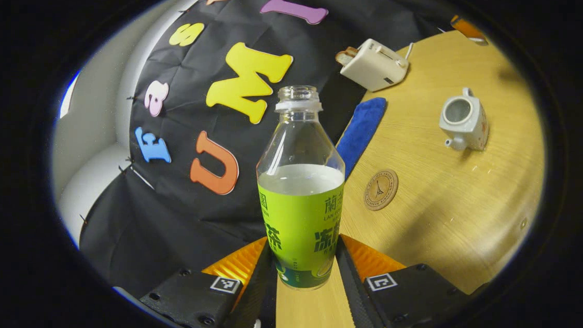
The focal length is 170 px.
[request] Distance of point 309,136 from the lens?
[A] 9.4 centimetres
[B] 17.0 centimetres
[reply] A
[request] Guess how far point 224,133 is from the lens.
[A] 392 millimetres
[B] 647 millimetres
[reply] B
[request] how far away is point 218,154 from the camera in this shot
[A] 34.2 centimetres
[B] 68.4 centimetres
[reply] B
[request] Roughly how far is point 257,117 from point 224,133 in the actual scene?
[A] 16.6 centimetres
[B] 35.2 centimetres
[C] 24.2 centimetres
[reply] A
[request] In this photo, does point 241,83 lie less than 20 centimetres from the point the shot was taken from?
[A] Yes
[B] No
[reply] B
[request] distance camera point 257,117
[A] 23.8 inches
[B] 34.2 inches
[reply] A
